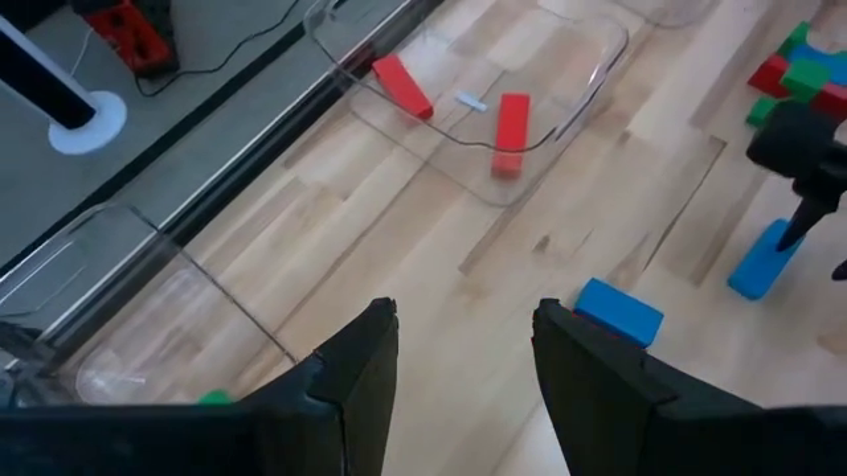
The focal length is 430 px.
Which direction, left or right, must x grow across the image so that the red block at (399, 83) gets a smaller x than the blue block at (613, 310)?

Right.

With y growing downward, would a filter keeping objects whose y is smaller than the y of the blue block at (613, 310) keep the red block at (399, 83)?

Yes.

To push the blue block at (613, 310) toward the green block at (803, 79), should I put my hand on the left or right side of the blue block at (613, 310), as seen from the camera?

Left.

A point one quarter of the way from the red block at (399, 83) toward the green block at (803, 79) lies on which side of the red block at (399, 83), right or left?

Right.

